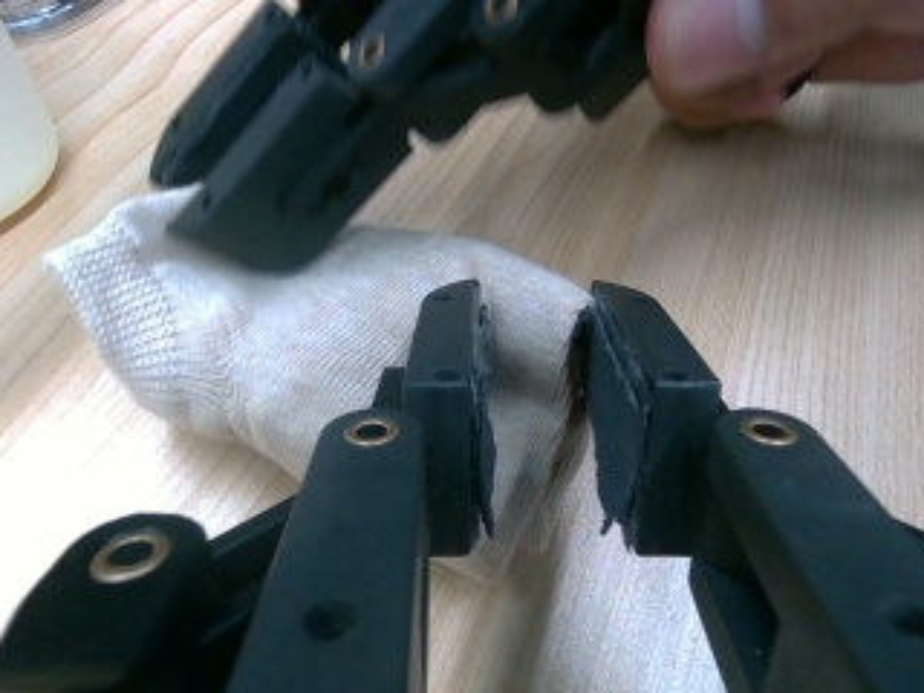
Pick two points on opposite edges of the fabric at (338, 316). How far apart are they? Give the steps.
Actual size ~ 4.5 cm
Edge pixels: (267, 455), (383, 229)
Apparent size = sqrt((383 - 267)**2 + (455 - 229)**2) = 254 px
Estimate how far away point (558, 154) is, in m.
0.176
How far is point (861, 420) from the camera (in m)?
0.133
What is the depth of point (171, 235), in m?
0.096
